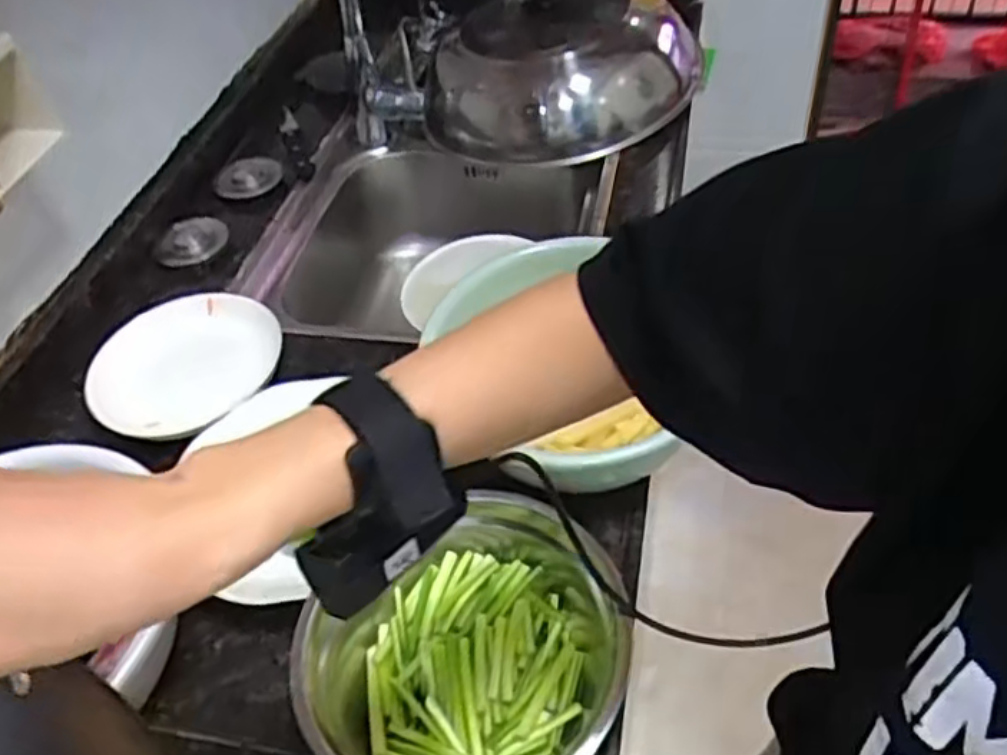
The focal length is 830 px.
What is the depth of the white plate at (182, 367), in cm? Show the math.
Endpoints: (95, 420), (267, 306)
True span ≈ 19.8 cm
Span in the image = sqrt((267 - 95)^2 + (420 - 306)^2) = 206 px
Distance = focal length * true span / span in the image = 830 * 19.8 / 206 = 79.8 cm
